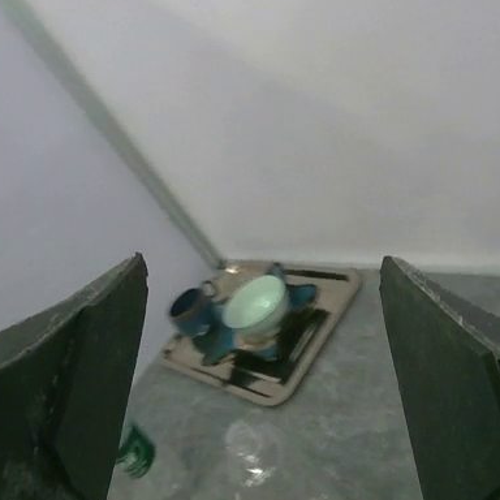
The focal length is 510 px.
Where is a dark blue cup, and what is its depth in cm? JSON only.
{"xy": [193, 317], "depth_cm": 90.2}
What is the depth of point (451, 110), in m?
0.589
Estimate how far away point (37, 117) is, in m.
0.910
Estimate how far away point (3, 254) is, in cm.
85.8
